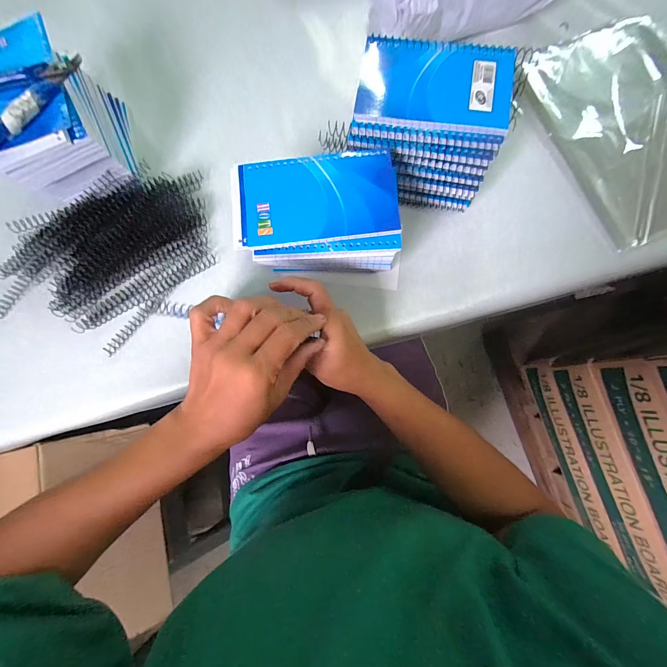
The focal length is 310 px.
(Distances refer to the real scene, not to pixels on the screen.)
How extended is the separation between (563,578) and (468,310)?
0.748 feet

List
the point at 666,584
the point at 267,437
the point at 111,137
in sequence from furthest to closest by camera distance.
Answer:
the point at 666,584 → the point at 267,437 → the point at 111,137

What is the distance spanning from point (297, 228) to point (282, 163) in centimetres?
6.3

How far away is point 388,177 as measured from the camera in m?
0.269

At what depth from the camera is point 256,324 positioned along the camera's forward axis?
0.227 metres

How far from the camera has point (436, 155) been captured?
28.3cm

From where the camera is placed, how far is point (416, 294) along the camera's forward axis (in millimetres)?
338

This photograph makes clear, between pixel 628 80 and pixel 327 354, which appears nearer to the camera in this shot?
pixel 327 354

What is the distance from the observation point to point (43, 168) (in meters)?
0.292

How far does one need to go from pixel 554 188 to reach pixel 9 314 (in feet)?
2.062

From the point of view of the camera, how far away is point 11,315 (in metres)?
0.354

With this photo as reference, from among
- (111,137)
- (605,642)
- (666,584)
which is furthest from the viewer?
(666,584)

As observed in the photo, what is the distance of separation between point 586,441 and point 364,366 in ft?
2.463

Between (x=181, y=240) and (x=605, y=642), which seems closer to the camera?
(x=605, y=642)

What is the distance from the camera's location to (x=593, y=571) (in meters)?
0.216

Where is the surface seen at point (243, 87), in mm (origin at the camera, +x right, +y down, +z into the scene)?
(-115, -316, 401)

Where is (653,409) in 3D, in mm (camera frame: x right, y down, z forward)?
(562, 134, 550)

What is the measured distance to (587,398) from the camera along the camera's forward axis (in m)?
0.696

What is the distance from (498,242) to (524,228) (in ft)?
0.114

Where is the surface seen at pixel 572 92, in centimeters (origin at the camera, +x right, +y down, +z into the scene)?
(27.3, -27.6, 35.8)

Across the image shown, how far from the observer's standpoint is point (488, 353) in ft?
3.573

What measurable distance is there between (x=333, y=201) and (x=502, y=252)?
0.650ft

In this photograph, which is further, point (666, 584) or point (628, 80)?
point (666, 584)
